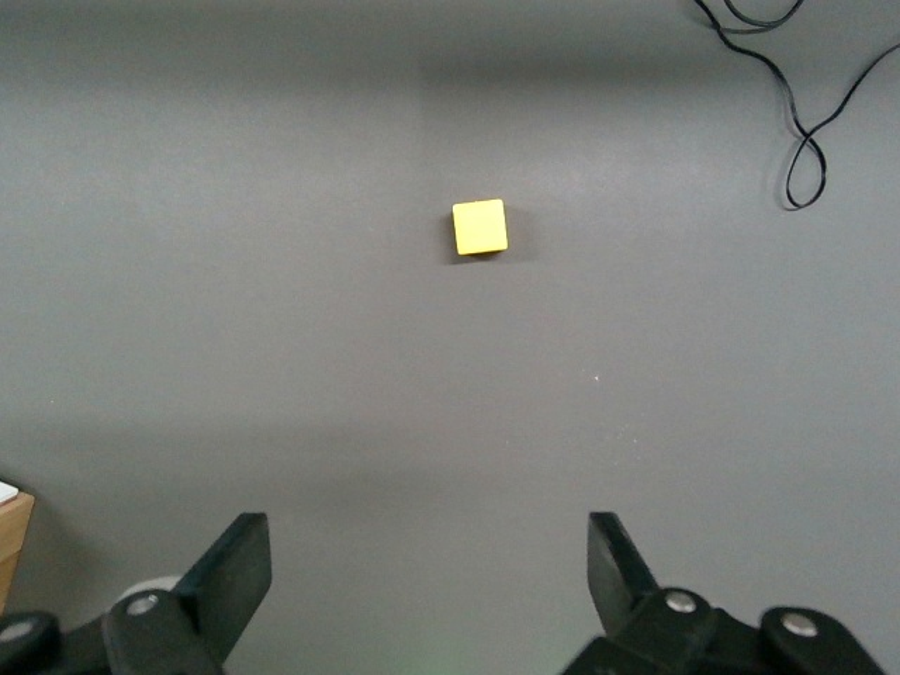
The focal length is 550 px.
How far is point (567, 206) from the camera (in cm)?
58.6
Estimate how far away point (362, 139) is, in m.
0.587
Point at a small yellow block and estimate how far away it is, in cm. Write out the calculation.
Position in the image: (480, 221)
Edge pixels: (454, 230), (505, 224)
Apparent size = sqrt((505 - 454)**2 + (230 - 224)**2) = 51 px
Actual size ~ 5.1 cm
Distance from the camera = focal length * actual size / apparent size = 550 * 5.1 / 51 = 55.0 cm
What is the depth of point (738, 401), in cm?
60.8
